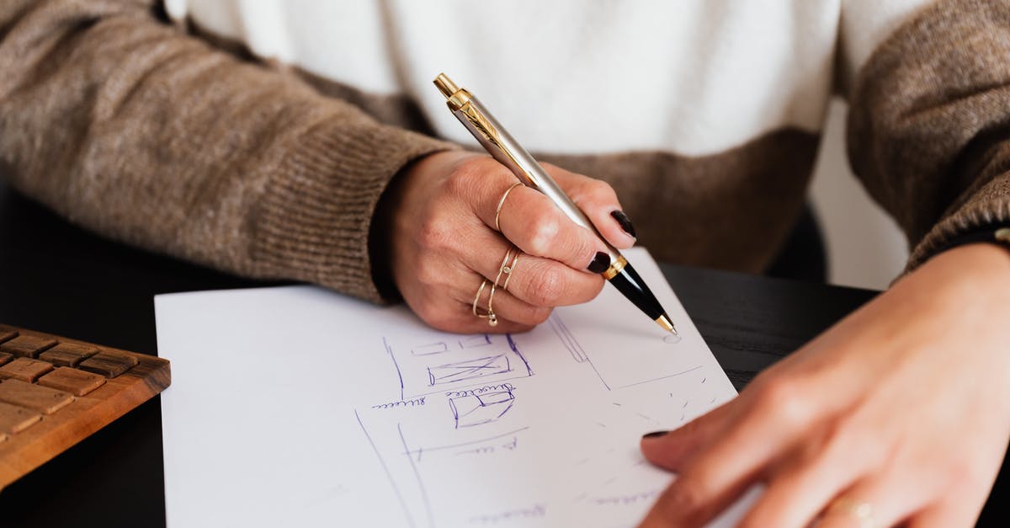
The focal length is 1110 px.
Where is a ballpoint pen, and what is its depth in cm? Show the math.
Location: (547, 187)
Endpoints: (438, 74), (675, 333)
Apparent size = sqrt((675 - 438)^2 + (333 - 74)^2) = 351 px
Actual size ≈ 13.2 cm
Distance = focal length * actual size / apparent size = 1110 * 13.2 / 351 = 41.7 cm
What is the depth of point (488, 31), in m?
0.589
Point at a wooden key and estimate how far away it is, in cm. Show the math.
Location: (71, 381)
Endpoints: (39, 378), (104, 383)
Apparent size = sqrt((104 - 39)^2 + (383 - 378)^2) = 65 px
Actual size ≈ 2.2 cm
Distance = focal length * actual size / apparent size = 1110 * 2.2 / 65 = 37.6 cm
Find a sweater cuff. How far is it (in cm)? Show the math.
Location: (329, 205)
Endpoints: (279, 277), (385, 125)
Apparent size = sqrt((385 - 279)^2 + (277 - 125)^2) = 185 px
Actual size ≈ 7.9 cm
Distance = focal length * actual size / apparent size = 1110 * 7.9 / 185 = 47.4 cm
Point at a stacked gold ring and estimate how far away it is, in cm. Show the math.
Location: (495, 286)
Endpoints: (481, 317), (515, 248)
Apparent size = sqrt((515 - 481)^2 + (317 - 248)^2) = 77 px
Actual size ≈ 2.9 cm
Distance = focal length * actual size / apparent size = 1110 * 2.9 / 77 = 41.8 cm
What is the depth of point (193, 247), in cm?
49.0
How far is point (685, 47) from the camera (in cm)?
58.5
